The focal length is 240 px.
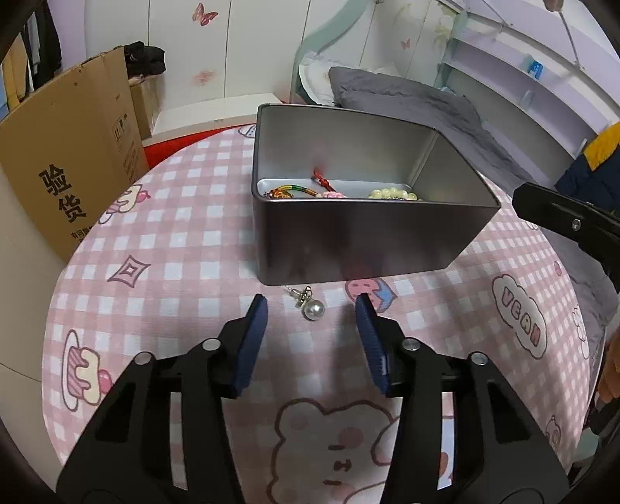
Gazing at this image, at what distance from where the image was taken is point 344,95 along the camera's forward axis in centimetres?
92.3

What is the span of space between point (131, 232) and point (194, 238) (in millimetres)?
54

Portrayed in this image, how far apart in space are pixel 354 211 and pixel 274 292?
6.8cm

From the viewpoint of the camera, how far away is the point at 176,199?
6.42 inches

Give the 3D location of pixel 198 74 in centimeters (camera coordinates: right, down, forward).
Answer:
(-56.2, -81.8, 88.9)

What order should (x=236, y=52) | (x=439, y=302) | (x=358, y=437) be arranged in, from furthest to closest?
(x=236, y=52)
(x=439, y=302)
(x=358, y=437)

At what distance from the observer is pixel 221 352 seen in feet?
0.234

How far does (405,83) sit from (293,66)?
61.4 cm

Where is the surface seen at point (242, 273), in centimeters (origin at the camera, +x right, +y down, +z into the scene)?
(-4.0, 2.0, 13.6)

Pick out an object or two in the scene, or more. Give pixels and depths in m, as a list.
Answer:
- pearl earring [310,304]: 0.127 m

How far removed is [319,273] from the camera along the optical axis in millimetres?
131

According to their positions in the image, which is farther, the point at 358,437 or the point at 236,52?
the point at 236,52

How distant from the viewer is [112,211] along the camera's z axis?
14.6cm

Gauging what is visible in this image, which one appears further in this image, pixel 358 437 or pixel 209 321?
pixel 209 321

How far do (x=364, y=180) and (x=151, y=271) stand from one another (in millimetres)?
181

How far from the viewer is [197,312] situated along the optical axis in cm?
11.6

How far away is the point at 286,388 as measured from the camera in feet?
0.329

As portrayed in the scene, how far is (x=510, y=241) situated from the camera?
197mm
